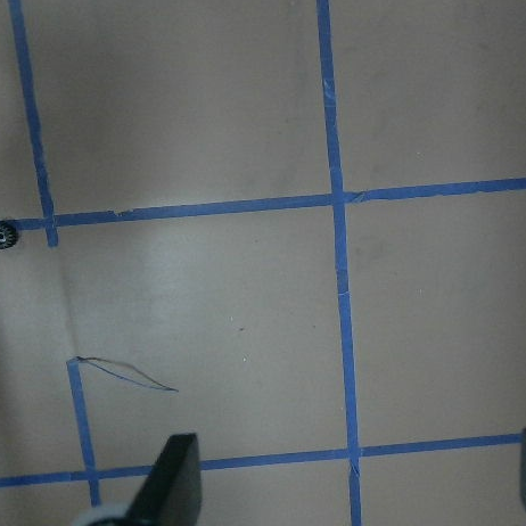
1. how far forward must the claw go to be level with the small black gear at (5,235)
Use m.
0.283 m from the fingertips.
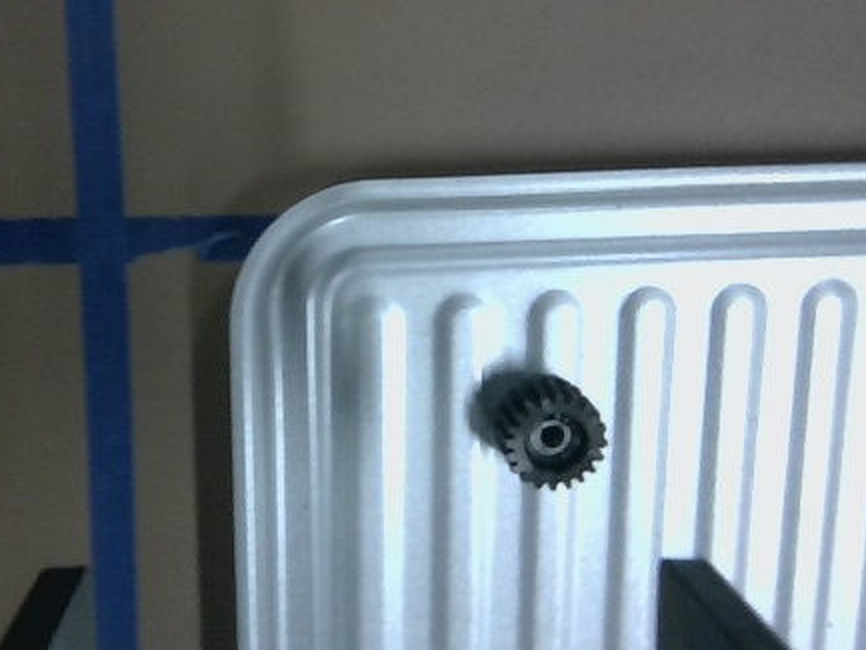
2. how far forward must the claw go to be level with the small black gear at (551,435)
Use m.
0.036 m from the fingertips.
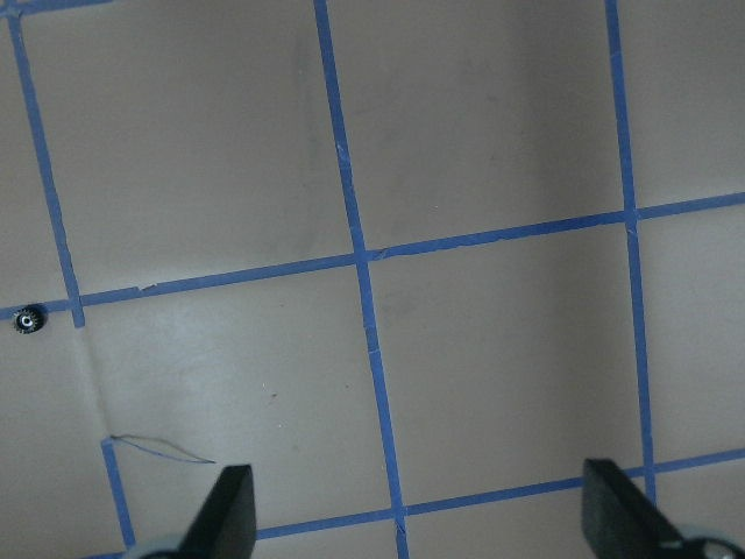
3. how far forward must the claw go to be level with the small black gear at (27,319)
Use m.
0.290 m from the fingertips.
